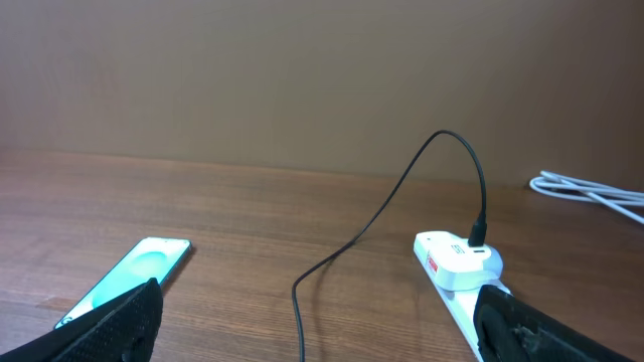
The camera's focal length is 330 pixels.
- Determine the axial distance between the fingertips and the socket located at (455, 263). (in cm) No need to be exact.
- ~18 cm
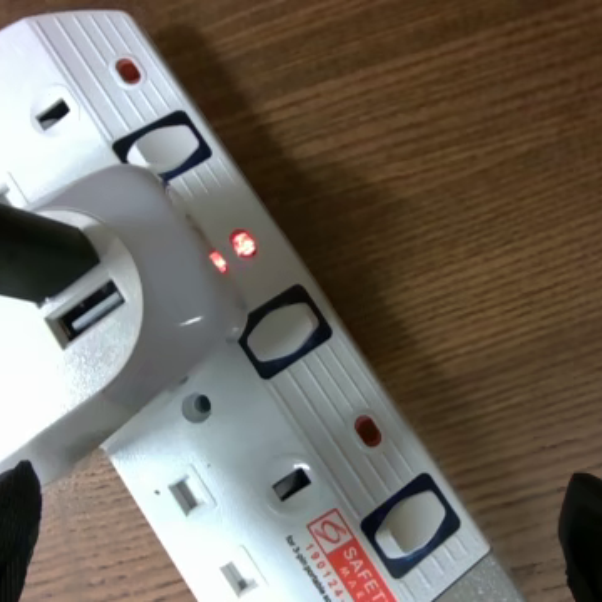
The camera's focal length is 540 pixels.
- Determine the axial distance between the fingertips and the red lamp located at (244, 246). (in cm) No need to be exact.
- ~5 cm
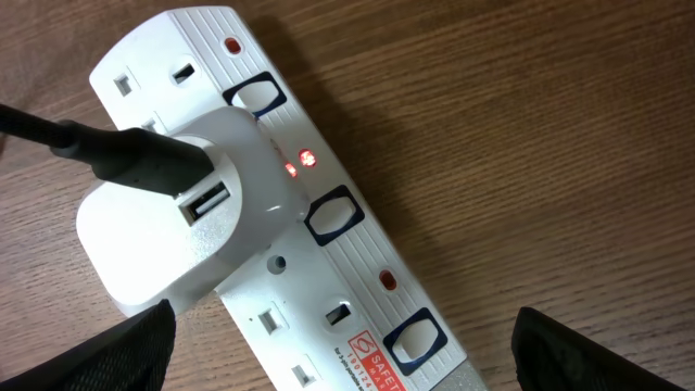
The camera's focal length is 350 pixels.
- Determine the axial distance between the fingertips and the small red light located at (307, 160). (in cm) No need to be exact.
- ~5 cm
